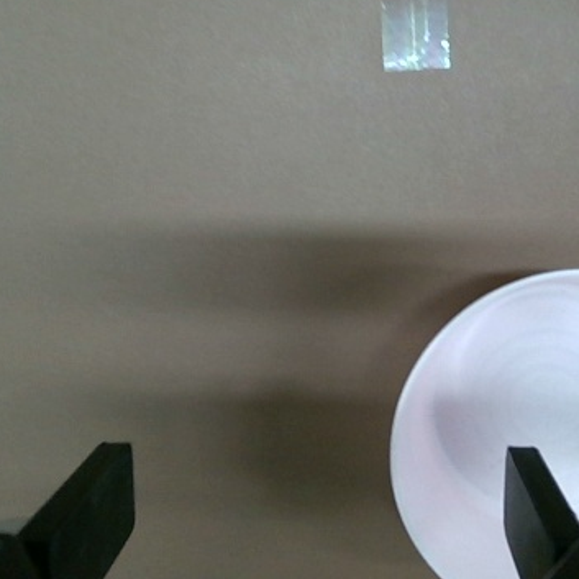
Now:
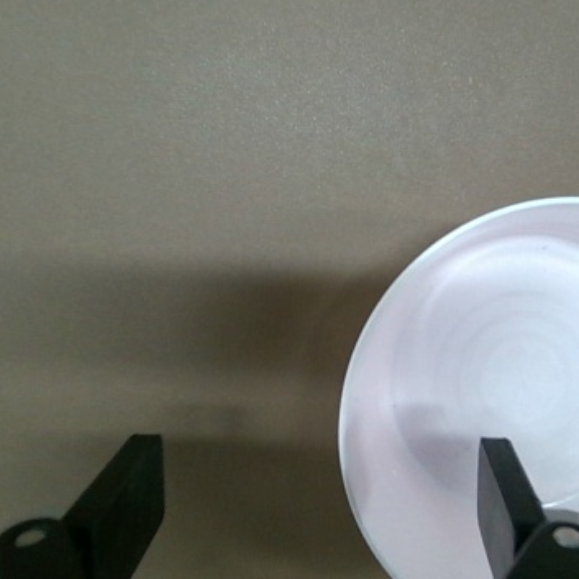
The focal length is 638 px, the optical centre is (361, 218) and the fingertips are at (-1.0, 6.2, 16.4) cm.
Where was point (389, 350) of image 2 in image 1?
[434, 380]
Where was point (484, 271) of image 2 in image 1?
[513, 313]
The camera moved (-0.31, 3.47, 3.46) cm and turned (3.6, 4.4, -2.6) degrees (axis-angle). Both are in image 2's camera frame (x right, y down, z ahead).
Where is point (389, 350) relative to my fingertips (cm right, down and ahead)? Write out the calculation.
Match in image 1: (434, 380)
Lens distortion: small
Without the rotation = (434, 380) rotated by (-3.6, -4.4, 2.6) degrees = (377, 425)
Parallax in y = 425 - 350 = 75 px
Pixels from centre = 425 - 218 = 207 px
Depth = (focal length · move down - pixels from centre · move ahead) / parallax = (638 · 3.47 - 207 · 3.46) / 75 = (2213.86 - 716.22) / 75 = 1497.64 / 75 = 20.0 cm
Right of the camera = (x - centre x) · depth / focal length = (389 - 361) · 20.0 / 638 = 0.9 cm
Down from the camera = (y - centre y) · depth / focal length = (350 - 218) · 20.0 / 638 = 4.1 cm
From the fingertips = (right, down, depth) - fingertips = (0.9, 4.1, 20.0) - (-1.0, 6.2, 16.4) = (1.9, -2.1, 3.6) cm
If I closed now, would that point be between the fingertips? no
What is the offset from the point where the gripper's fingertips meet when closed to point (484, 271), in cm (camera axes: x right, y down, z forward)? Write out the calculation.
Match in image 1: (513, 313)
Lens distortion: small
Without the rotation = (513, 313) rotated by (-3.6, -4.4, 2.6) degrees = (458, 358)
Parallax in y = 358 - 271 = 87 px
Pixels from centre = 358 - 218 = 140 px
Depth = (focal length · move down - pixels from centre · move ahead) / parallax = (638 · 3.47 - 140 · 3.46) / 87 = (2213.86 - 484.4) / 87 = 1729.46 / 87 = 19.9 cm
Right of the camera = (x - centre x) · depth / focal length = (484 - 361) · 19.9 / 638 = 3.8 cm
Down from the camera = (y - centre y) · depth / focal length = (271 - 218) · 19.9 / 638 = 1.7 cm
From the fingertips = (right, down, depth) - fingertips = (3.8, 1.7, 19.9) - (-1.0, 6.2, 16.4) = (4.8, -4.5, 3.5) cm
If I closed now, would that point be between the fingertips? no
